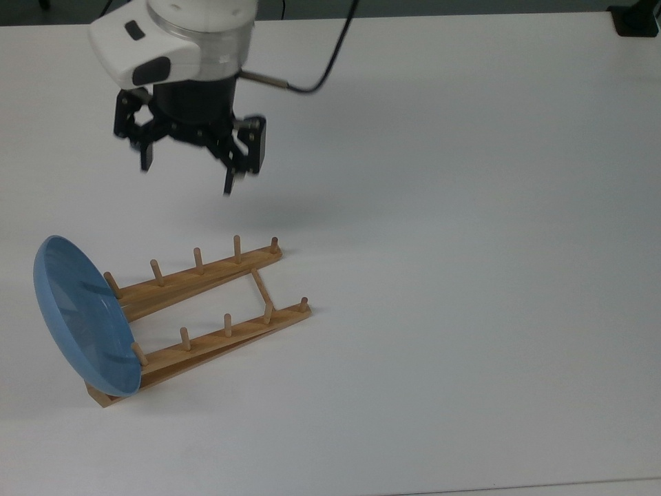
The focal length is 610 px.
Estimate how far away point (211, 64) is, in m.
0.492
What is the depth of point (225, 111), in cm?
56.0
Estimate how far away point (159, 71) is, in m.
0.481
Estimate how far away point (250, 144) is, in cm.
58.8
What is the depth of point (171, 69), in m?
0.484
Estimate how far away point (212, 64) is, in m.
0.492
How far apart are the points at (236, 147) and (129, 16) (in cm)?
18.0
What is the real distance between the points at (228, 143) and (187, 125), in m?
0.047
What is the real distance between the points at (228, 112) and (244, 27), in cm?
10.0
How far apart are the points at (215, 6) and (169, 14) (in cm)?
3.6
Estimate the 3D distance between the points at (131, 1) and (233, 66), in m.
0.095
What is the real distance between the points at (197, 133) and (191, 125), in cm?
1.2
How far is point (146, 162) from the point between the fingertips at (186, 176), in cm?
4.5
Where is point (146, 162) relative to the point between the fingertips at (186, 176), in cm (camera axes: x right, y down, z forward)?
-4.1, -1.4, -1.4
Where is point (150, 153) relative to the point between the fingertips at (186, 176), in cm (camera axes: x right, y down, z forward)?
-3.8, -2.4, -0.7
